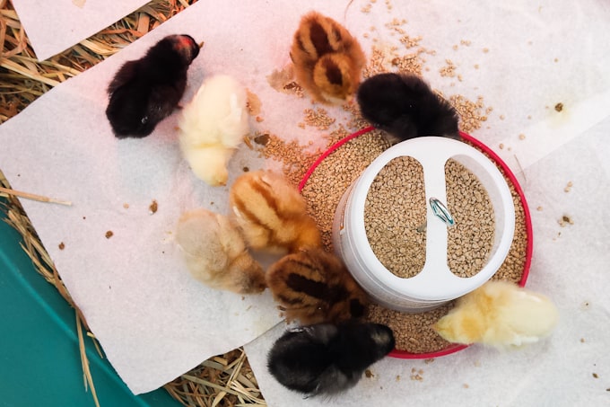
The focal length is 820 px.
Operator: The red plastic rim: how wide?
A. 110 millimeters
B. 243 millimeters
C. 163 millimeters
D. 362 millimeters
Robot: C
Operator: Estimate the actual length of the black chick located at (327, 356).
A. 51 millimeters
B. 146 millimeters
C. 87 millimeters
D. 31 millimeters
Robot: C
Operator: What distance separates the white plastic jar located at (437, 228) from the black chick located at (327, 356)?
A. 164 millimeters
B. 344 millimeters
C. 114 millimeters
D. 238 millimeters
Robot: C
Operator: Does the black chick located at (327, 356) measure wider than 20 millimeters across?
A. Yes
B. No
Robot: A
